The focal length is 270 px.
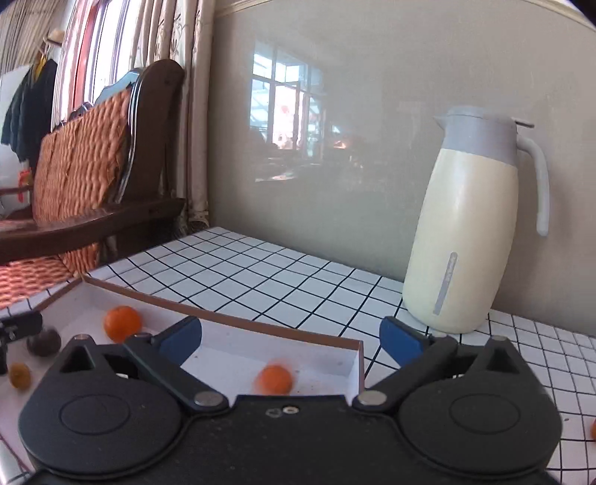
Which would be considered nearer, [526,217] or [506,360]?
[506,360]

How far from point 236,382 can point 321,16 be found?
23.84 inches

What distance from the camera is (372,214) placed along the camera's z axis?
469 millimetres

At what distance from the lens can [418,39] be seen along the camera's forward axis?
1.062ft

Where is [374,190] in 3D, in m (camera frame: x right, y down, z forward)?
(0.144, -0.110, 0.455)

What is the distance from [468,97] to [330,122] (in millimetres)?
250

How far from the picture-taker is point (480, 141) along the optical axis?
236 mm

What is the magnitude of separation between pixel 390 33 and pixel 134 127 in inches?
21.40

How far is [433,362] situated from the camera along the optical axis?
2.79 inches

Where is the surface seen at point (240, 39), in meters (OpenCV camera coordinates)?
(-0.117, -0.496, 0.497)

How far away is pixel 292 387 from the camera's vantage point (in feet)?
0.744

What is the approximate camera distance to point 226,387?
221 millimetres

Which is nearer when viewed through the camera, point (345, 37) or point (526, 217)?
point (526, 217)

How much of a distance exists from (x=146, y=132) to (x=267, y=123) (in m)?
0.271

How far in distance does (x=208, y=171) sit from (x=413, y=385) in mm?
682

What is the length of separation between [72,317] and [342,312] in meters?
0.347

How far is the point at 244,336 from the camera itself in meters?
0.248

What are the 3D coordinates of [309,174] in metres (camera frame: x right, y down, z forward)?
(0.035, -0.151, 0.514)

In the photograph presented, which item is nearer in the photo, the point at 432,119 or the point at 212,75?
the point at 432,119

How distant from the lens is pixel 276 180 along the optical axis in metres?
0.558

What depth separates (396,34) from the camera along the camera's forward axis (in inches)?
13.39

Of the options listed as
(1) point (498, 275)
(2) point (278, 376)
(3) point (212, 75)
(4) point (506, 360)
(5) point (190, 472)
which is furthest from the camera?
(3) point (212, 75)

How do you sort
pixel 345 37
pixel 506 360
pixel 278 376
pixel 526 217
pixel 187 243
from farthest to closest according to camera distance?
pixel 187 243
pixel 345 37
pixel 526 217
pixel 278 376
pixel 506 360
